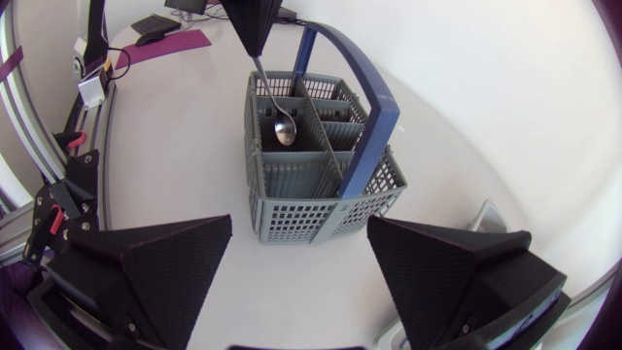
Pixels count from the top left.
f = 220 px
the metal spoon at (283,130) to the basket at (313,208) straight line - 5 inches
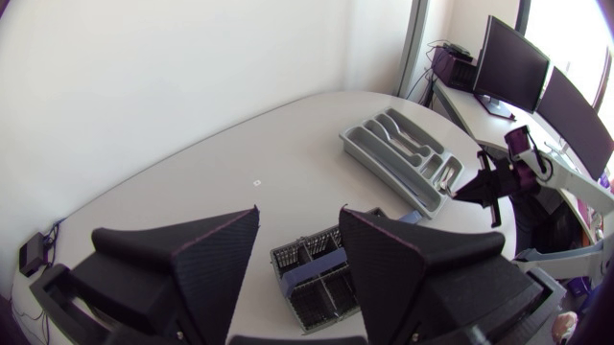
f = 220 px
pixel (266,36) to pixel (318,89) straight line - 14 inches
